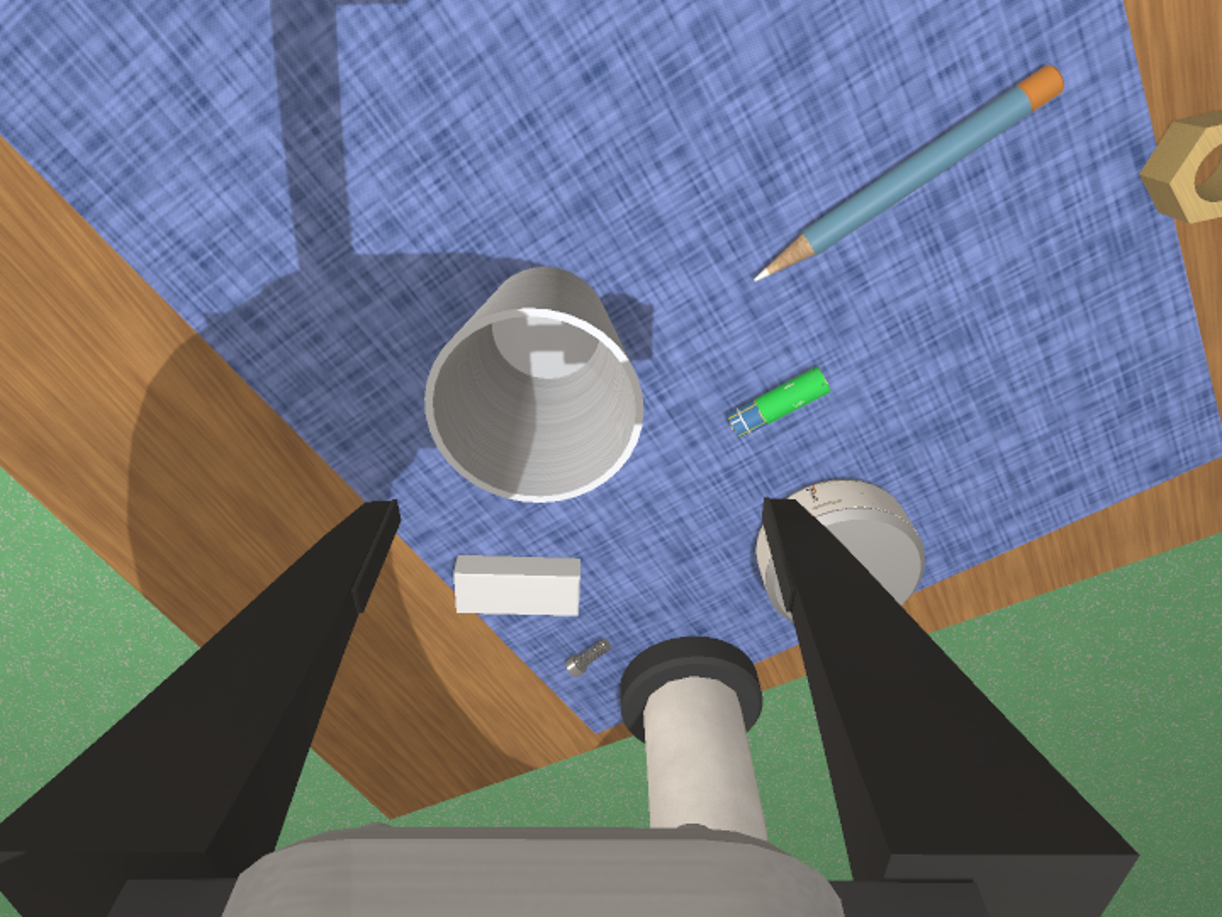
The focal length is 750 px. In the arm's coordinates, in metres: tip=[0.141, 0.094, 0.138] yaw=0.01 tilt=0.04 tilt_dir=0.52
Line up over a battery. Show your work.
Battery: pixel (779, 403)
Spot straight below the gripper: (584, 326)
Error right in the picture ≈ 0.092 m
Error up in the picture ≈ -0.071 m
Picture right, in the arm's axes = (cos(yaw), sin(yaw)) = (cos(0.01), sin(0.01)) = (1.000, 0.010)
Picture up, in the arm's axes = (-sin(yaw), cos(yaw)) = (-0.010, 1.000)
Move = error right * picture right + error up * picture up = 0.092 * (1.000, 0.010) + (-0.071) * (-0.010, 1.000) = (0.093, -0.070) m
New position = tip + move = (0.141, 0.094) + (0.093, -0.070) = (0.234, 0.024) m
Length of the move = sqrt(0.093^2 + (-0.070)^2) = 0.116 m
Lined up before moving (within 0.02 m)? 0.116 >= 0.02, so no
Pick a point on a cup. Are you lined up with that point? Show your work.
Cup: pixel (535, 391)
Spot straight below the gripper: (584, 326)
Error right in the picture ≈ -0.027 m
Error up in the picture ≈ -0.060 m
Picture right, in the arm's axes = (cos(yaw), sin(yaw)) = (cos(0.01), sin(0.01)) = (1.000, 0.010)
Picture up, in the arm's axes = (-sin(yaw), cos(yaw)) = (-0.010, 1.000)
Move = error right * picture right + error up * picture up = -0.027 * (1.000, 0.010) + (-0.060) * (-0.010, 1.000) = (-0.026, -0.060) m
New position = tip + move = (0.141, 0.094) + (-0.026, -0.060) = (0.115, 0.034) m
Length of the move = sqrt((-0.026)^2 + (-0.060)^2) = 0.065 m
Lined up (within 0.02 m)? 0.065 >= 0.02, so no
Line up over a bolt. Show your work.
Bolt: pixel (586, 658)
Spot straight below the gripper: (584, 326)
Error right in the picture ≈ -0.008 m
Error up in the picture ≈ -0.246 m
Picture right, in the arm's axes = (cos(yaw), sin(yaw)) = (cos(0.01), sin(0.01)) = (1.000, 0.010)
Picture up, in the arm's axes = (-sin(yaw), cos(yaw)) = (-0.010, 1.000)
Move = error right * picture right + error up * picture up = -0.008 * (1.000, 0.010) + (-0.246) * (-0.010, 1.000) = (-0.006, -0.246) m
New position = tip + move = (0.141, 0.094) + (-0.006, -0.246) = (0.135, -0.152) m
Length of the move = sqrt((-0.006)^2 + (-0.246)^2) = 0.246 m
Lined up before moving (within 0.02 m)? 0.246 >= 0.02, so no
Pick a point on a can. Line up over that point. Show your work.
Can: pixel (863, 532)
Spot straight below the gripper: (584, 326)
Error right in the picture ≈ 0.137 m
Error up in the picture ≈ -0.135 m
Picture right, in the arm's axes = (cos(yaw), sin(yaw)) = (cos(0.01), sin(0.01)) = (1.000, 0.010)
Picture up, in the arm's axes = (-sin(yaw), cos(yaw)) = (-0.010, 1.000)
Move = error right * picture right + error up * picture up = 0.137 * (1.000, 0.010) + (-0.135) * (-0.010, 1.000) = (0.138, -0.134) m
New position = tip + move = (0.141, 0.094) + (0.138, -0.134) = (0.279, -0.040) m
Length of the move = sqrt(0.138^2 + (-0.134)^2) = 0.192 m
Lined up before moving (within 0.02 m)? 0.192 >= 0.02, so no
